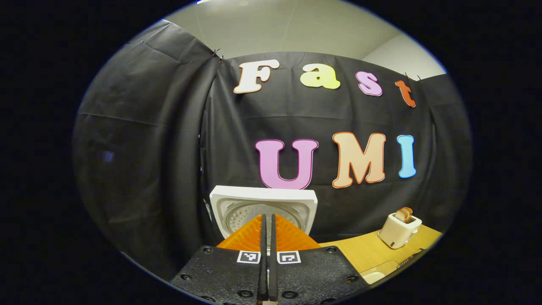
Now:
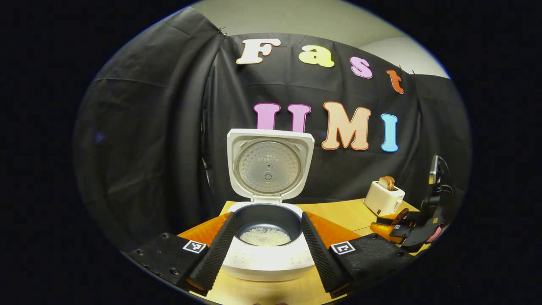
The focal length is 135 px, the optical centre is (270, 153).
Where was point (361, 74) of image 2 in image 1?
[370, 92]
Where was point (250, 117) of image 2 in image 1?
[252, 156]
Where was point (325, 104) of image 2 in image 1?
[334, 136]
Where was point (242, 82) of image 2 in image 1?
[241, 115]
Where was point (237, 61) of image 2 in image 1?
[234, 89]
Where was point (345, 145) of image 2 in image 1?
[359, 181]
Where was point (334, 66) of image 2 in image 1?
[340, 86]
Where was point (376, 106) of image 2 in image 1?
[390, 128]
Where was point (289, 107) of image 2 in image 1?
[294, 144]
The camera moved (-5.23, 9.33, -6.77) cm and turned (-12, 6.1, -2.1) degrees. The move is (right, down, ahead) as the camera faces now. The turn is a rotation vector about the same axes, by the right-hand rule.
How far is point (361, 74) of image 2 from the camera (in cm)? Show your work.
In image 1: (370, 92)
Lens distortion: too large to triangulate
Depth ≈ 58.5 cm
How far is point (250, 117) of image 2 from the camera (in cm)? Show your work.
In image 1: (252, 156)
Lens distortion: too large to triangulate
Depth ≈ 73.8 cm
